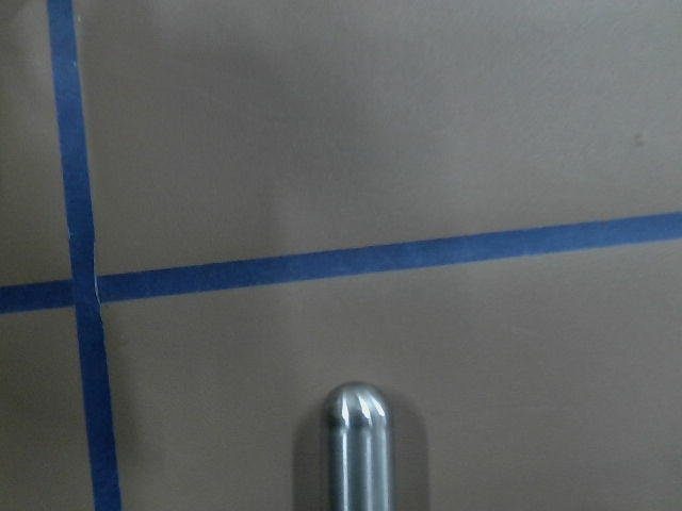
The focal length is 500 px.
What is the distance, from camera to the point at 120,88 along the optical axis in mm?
180

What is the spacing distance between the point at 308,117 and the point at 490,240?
7.9 centimetres

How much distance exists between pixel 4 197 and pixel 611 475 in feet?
0.783

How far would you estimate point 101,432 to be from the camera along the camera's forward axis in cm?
17.6

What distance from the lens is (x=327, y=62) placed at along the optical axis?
18.0 centimetres

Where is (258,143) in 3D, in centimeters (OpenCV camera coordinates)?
(-3.0, -4.2, 17.9)

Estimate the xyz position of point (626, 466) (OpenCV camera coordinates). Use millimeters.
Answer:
(101, 74, 174)

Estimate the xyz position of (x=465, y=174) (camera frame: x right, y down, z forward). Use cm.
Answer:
(4.4, -3.0, 17.8)

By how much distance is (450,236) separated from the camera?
6.99 inches

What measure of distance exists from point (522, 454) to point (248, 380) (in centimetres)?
10.0

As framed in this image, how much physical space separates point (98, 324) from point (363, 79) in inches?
5.11

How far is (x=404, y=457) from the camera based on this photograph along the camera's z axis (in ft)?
0.573

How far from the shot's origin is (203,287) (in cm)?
17.7

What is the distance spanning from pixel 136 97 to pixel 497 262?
0.143m

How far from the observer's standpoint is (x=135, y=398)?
0.578 feet

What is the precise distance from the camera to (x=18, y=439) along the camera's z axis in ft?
0.577

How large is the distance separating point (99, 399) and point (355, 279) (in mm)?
101

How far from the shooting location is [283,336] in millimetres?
177
